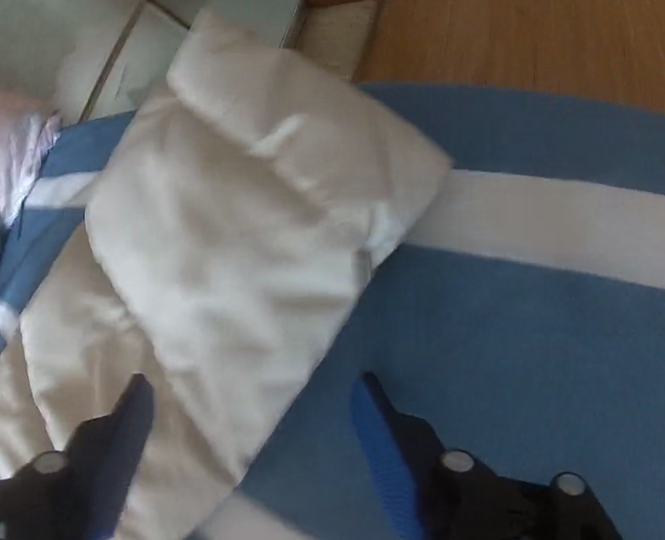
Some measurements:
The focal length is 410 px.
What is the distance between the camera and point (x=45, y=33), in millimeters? 596 millimeters
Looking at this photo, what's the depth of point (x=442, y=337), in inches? 4.8 inches
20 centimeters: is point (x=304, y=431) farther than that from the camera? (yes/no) no
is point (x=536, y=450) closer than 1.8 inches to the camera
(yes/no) no
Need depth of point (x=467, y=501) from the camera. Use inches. 2.7 inches
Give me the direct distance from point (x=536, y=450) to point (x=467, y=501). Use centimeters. 4.4 centimeters
